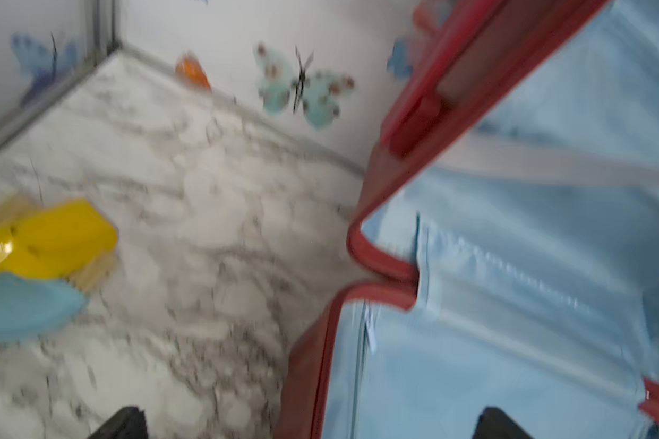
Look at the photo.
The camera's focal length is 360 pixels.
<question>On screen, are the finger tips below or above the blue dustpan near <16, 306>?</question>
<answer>In the picture, the finger tips are below the blue dustpan near <16, 306>.</answer>
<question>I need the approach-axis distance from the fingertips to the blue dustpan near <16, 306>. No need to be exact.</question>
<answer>For the fingertips to be even with the blue dustpan near <16, 306>, the arm must advance 16 cm.</answer>
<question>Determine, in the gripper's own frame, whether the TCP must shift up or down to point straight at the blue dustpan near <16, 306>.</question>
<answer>To aim directly at the blue dustpan near <16, 306>, the end effector must shift, in its own frame, down.</answer>
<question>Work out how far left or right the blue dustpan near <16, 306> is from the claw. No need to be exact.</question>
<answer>Seen from the wrist camera, the blue dustpan near <16, 306> is offset from the fingertips by 23 cm to the left.</answer>
